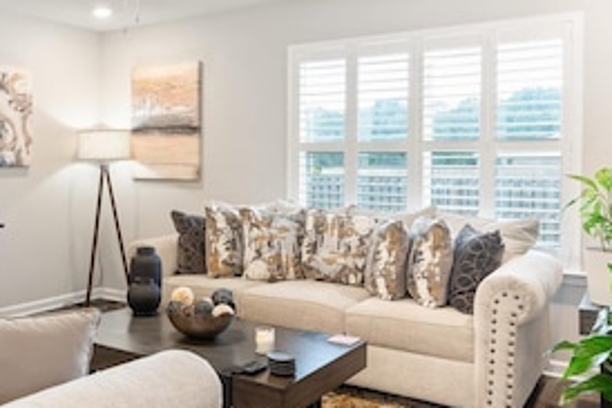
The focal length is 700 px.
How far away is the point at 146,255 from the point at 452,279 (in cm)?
156

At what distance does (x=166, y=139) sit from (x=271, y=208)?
1.55 meters

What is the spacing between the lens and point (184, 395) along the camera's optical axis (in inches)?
64.2

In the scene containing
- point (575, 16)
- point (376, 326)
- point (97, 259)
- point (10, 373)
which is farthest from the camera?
point (97, 259)

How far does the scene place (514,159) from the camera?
4.63 m

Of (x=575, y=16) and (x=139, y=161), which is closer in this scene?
(x=575, y=16)

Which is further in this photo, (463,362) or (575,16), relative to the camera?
(575,16)

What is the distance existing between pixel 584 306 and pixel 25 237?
390cm

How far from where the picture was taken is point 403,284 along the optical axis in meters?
3.99

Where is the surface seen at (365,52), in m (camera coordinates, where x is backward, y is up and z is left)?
(-5.04, 1.06, -0.37)

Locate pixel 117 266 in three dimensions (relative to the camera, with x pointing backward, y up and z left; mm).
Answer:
(-6160, -568, 1713)

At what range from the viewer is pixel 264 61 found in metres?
5.41

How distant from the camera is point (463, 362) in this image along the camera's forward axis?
3.53m

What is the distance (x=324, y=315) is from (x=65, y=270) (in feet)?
9.63

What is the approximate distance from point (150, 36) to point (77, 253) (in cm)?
200

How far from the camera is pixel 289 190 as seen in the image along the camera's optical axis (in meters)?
5.36

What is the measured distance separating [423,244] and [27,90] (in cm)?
331

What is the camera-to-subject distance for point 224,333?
3.18 meters

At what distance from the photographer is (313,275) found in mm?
4391

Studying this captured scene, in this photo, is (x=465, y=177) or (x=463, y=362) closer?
(x=463, y=362)

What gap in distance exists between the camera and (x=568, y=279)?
14.9ft

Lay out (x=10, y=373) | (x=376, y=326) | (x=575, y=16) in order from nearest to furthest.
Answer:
(x=10, y=373), (x=376, y=326), (x=575, y=16)

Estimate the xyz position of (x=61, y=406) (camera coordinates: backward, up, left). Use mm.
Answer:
(-1358, -411, 493)
